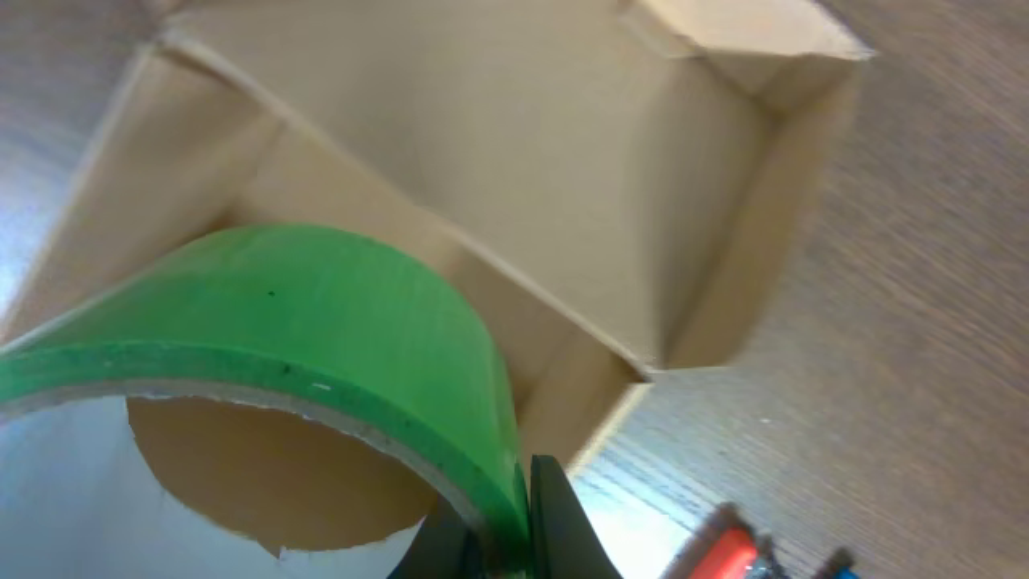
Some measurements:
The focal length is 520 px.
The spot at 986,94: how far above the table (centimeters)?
0.0

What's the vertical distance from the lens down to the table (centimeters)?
26.9

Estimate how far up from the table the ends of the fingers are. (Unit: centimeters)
18.2

